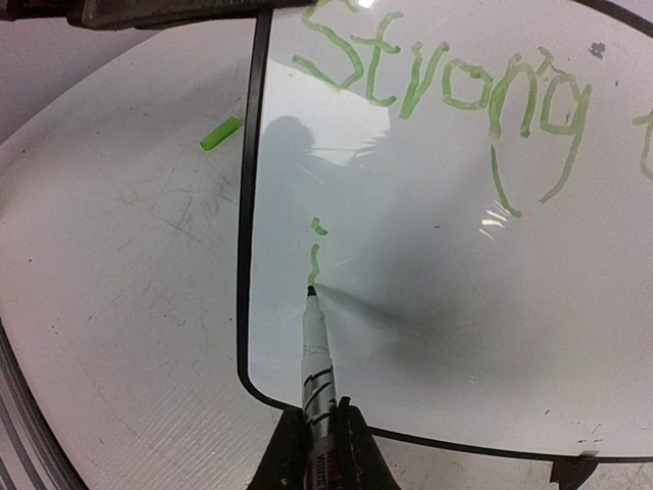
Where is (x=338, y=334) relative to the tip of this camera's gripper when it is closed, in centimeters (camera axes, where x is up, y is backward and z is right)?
(1.3, -5.5, 0.6)

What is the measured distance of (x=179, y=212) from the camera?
0.273 m

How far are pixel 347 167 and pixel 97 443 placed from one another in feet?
0.769

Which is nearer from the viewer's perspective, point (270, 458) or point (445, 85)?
point (270, 458)

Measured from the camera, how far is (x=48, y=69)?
366 millimetres

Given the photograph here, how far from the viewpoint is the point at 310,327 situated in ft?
0.391

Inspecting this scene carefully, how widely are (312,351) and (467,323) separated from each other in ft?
0.218

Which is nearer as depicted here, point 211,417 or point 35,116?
point 211,417

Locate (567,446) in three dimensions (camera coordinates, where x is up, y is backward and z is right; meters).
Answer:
(-0.114, -0.142, 0.141)

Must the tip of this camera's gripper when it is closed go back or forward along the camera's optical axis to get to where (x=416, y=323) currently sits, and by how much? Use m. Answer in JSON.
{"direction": "forward", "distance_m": 0.043}

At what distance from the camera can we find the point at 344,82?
0.109 meters

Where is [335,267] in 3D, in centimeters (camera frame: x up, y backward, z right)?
(-0.9, -13.7, 0.6)

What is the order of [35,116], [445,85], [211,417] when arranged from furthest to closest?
1. [35,116]
2. [211,417]
3. [445,85]

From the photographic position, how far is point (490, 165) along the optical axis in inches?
4.23

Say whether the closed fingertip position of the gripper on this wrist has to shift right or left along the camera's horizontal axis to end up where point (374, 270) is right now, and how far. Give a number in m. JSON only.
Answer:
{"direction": "right", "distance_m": 0.019}

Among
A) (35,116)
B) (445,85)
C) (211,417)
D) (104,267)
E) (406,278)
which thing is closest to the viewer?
(445,85)

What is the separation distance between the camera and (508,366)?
134 mm

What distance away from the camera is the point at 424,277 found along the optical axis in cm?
12.9

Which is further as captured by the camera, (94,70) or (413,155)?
(94,70)

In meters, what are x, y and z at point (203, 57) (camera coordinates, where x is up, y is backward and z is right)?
(0.251, -0.406, -0.154)

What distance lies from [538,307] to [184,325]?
210 mm

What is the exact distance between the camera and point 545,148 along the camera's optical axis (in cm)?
9.9

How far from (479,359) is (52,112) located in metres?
0.559

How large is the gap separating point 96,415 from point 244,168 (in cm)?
20.1

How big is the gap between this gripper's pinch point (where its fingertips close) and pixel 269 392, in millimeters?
89

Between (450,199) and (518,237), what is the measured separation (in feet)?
0.098

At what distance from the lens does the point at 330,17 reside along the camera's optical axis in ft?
0.332
